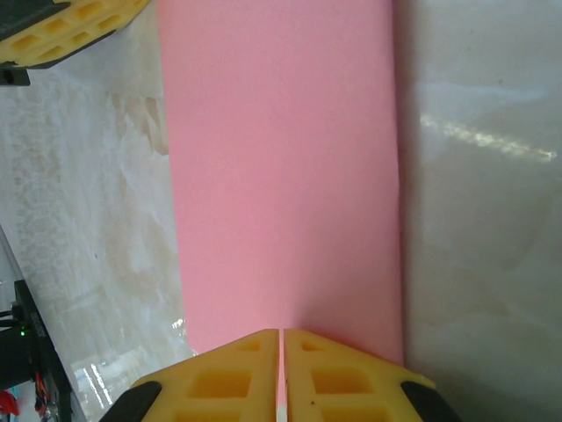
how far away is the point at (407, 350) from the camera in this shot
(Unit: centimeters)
Depth: 7.1 centimeters.
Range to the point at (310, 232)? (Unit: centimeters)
8.2 centimeters from the camera.
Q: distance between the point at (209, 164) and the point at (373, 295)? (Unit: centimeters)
That's roughly 6.5 centimeters.
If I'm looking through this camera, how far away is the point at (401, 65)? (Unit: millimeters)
It's 64 millimeters away.
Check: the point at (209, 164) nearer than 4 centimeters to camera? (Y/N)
N
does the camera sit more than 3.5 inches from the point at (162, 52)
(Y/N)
Y
